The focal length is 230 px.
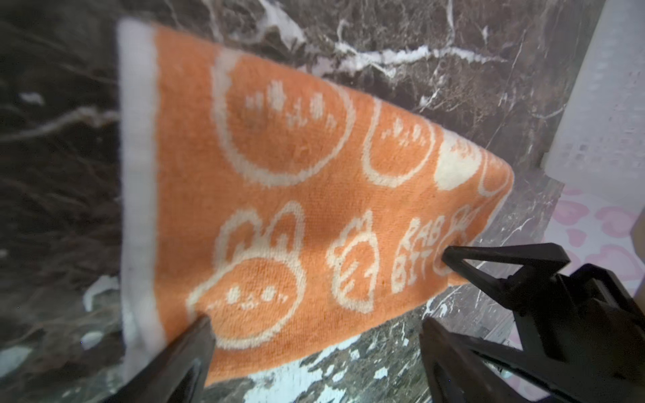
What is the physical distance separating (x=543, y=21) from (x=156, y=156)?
30.7 centimetres

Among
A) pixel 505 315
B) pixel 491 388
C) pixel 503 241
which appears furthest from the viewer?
pixel 505 315

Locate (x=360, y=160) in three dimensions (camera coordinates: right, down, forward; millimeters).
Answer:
(21, -18, 104)

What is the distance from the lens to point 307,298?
11.5 cm

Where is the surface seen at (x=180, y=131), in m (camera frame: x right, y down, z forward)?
(-0.040, -0.020, 0.068)

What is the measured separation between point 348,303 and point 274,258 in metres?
0.062

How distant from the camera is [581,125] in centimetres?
27.2

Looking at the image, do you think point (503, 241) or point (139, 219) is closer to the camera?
point (139, 219)

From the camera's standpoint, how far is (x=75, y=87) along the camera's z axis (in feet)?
0.198

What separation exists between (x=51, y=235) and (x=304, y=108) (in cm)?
8.5

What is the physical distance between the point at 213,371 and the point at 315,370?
0.287 ft

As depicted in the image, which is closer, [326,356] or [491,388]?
[491,388]

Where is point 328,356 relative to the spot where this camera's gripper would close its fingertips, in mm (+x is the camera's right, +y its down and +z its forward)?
(11, 54, 70)

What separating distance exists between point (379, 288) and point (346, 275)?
0.037m

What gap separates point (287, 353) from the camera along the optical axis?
116mm

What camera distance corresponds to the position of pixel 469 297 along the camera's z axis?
318 millimetres

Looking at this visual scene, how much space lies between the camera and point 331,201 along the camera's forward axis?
0.343ft

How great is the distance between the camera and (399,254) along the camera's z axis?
0.154 meters

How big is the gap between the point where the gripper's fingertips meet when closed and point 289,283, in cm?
2.2

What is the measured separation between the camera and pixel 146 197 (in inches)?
2.79

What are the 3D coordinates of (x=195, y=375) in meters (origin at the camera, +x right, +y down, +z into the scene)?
(-0.043, 0.060, 0.083)

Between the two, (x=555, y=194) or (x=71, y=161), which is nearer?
(x=71, y=161)

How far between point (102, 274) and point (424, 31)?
17.7cm

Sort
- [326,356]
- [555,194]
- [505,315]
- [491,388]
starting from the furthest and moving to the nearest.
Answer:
1. [505,315]
2. [555,194]
3. [326,356]
4. [491,388]

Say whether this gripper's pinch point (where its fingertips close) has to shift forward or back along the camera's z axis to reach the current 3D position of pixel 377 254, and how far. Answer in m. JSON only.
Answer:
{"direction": "forward", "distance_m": 0.045}

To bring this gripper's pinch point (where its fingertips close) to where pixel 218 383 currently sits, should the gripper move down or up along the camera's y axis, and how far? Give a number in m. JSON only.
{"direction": "down", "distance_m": 0.036}

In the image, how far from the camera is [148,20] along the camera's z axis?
64mm
